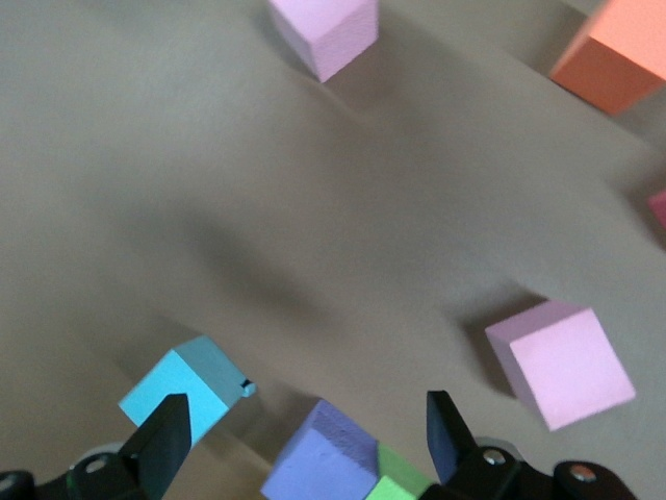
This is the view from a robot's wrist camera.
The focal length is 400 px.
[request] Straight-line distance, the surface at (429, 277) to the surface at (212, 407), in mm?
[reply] Looks like 194 mm.
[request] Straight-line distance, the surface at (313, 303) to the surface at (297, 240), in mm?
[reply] Looks like 56 mm.
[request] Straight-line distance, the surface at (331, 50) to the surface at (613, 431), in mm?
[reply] Looks like 373 mm.
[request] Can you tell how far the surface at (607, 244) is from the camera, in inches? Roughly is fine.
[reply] I'd estimate 13 in.
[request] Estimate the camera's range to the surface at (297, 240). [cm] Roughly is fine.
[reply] The depth is 35 cm.
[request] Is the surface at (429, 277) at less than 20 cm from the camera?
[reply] No
